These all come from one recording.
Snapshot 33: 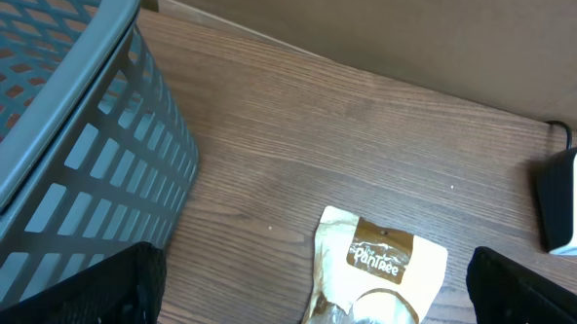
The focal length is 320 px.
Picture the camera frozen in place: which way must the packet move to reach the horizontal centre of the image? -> left
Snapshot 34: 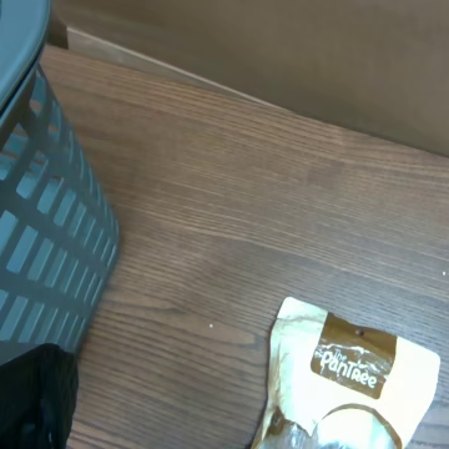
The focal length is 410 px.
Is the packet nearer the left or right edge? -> right
